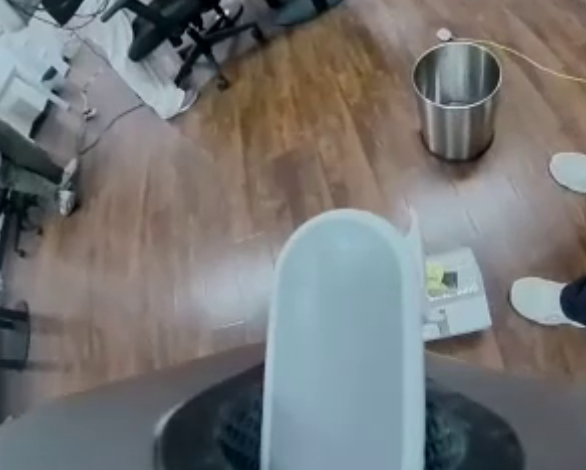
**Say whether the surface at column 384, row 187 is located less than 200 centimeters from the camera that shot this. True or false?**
True

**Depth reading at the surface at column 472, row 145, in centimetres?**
Approximately 76.8 centimeters.

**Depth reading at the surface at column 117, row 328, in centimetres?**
I'd say 137.5 centimeters.

